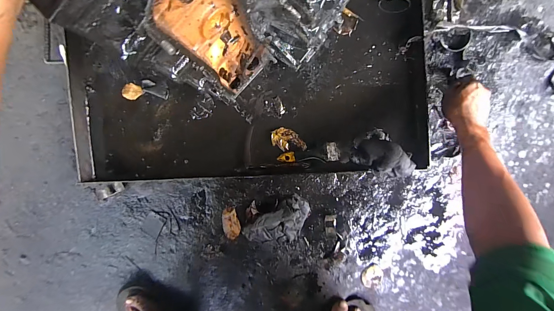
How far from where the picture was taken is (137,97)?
669 mm

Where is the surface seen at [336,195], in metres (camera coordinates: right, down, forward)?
(0.146, 0.098, 0.655)

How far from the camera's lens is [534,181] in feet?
2.081

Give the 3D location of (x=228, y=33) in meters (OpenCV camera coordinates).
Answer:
(-0.079, -0.200, 0.435)

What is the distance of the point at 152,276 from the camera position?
0.704 meters

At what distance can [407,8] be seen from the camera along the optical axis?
0.609 metres

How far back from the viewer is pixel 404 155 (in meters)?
0.568

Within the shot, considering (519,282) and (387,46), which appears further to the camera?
(387,46)

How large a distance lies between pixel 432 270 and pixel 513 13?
637 mm

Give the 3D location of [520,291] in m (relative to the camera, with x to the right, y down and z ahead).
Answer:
(0.243, 0.135, 0.266)

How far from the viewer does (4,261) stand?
73.8cm

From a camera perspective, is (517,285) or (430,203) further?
(430,203)

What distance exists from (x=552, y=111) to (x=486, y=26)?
0.254 metres

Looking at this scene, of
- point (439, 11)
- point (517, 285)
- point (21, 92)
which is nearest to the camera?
point (517, 285)

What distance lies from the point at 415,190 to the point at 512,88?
0.325 m

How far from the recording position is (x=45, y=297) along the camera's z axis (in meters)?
0.741

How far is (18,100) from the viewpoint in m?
0.704

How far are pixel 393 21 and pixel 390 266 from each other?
0.590m

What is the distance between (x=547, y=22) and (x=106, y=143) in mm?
1126

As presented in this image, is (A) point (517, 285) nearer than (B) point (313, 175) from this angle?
Yes

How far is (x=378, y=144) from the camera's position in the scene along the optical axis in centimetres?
58.9

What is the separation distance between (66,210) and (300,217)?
2.054 feet

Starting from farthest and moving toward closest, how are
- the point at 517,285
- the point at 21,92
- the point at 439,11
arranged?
the point at 21,92 → the point at 439,11 → the point at 517,285
